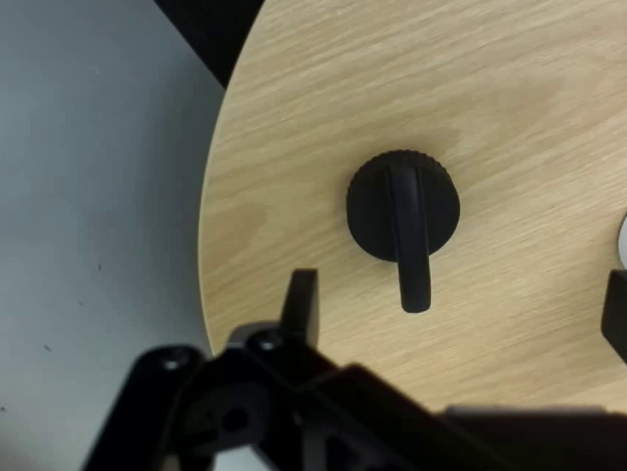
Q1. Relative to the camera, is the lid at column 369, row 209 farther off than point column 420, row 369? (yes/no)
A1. No.

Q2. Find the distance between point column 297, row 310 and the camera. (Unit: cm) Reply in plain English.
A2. Point column 297, row 310 appears at a camera distance of 13.1 centimetres.

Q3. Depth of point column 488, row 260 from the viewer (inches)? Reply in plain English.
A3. Relative to the camera, point column 488, row 260 sits at a depth of 13.9 inches.

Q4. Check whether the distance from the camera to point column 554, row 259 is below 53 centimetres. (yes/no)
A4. Yes.

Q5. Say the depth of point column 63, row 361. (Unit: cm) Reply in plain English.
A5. The depth of point column 63, row 361 is 37.3 centimetres.

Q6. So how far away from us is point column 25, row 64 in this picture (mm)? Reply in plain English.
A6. The distance between the lens and point column 25, row 64 is 506 millimetres.

